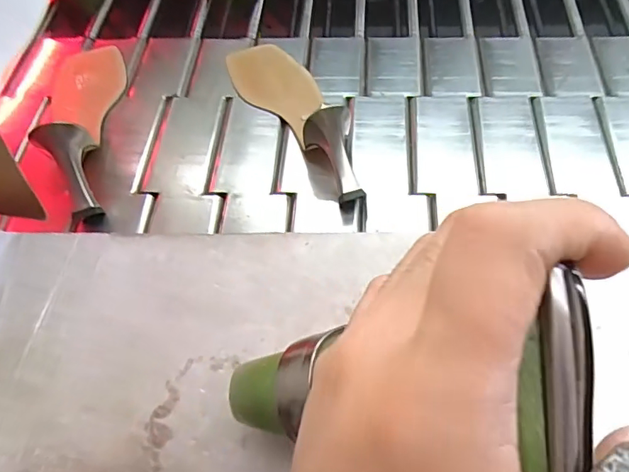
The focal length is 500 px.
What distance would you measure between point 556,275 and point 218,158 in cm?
42.2

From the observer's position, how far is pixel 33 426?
0.315m

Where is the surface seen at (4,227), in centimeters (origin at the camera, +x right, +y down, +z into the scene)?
(-28.1, -0.8, 47.7)

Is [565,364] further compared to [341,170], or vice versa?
[341,170]

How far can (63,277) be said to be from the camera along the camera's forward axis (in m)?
0.375

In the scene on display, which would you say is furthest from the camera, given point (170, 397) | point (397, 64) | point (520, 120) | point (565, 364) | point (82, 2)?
point (82, 2)

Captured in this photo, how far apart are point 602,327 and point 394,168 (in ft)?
0.748

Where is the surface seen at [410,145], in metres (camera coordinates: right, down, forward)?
(0.094, -0.089, 0.486)

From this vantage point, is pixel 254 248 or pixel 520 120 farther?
pixel 520 120

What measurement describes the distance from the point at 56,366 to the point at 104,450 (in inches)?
2.62

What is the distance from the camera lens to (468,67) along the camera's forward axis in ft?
1.746

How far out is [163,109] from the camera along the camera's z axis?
0.536 metres

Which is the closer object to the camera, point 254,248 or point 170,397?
point 170,397

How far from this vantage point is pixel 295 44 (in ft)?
1.864

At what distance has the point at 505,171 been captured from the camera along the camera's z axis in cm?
46.2

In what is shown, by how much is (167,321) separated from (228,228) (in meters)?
0.122

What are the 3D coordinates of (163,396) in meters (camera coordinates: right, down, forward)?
(-0.094, 0.101, 0.321)

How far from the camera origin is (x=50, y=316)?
358 mm

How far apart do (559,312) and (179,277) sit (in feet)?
0.991

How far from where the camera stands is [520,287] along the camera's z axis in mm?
97

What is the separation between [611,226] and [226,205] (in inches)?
15.13

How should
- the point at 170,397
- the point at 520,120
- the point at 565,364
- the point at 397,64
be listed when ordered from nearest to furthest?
the point at 565,364, the point at 170,397, the point at 520,120, the point at 397,64

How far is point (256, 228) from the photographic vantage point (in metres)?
0.450
